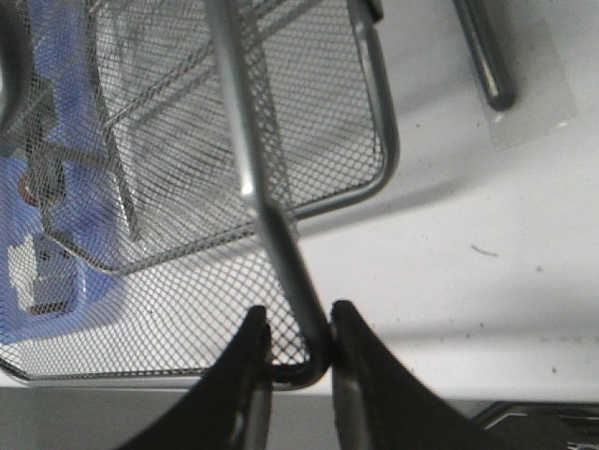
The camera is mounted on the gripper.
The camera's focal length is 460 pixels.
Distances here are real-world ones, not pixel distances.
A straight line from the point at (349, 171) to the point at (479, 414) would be 12.0 cm long.
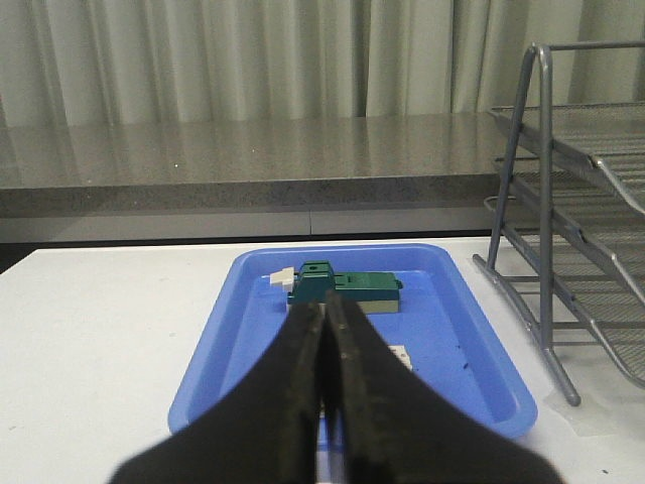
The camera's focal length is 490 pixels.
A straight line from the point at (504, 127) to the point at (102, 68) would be 104.6 cm long.
